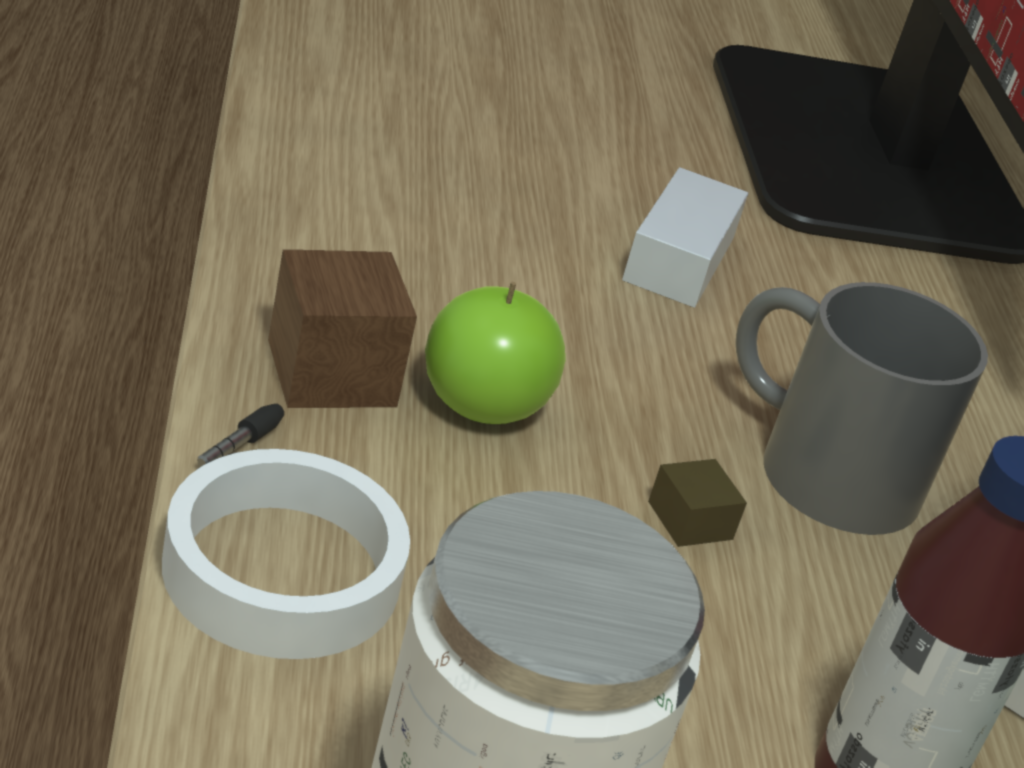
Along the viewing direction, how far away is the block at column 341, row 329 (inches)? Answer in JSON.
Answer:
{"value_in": 30.0}
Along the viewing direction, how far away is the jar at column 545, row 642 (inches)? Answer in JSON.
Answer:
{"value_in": 20.0}
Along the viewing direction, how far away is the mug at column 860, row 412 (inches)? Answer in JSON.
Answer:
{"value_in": 30.0}
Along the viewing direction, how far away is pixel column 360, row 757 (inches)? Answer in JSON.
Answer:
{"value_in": 24.9}
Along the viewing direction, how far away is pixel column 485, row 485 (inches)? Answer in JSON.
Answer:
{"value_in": 30.2}
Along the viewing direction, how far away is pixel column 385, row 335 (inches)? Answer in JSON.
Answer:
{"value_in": 30.4}
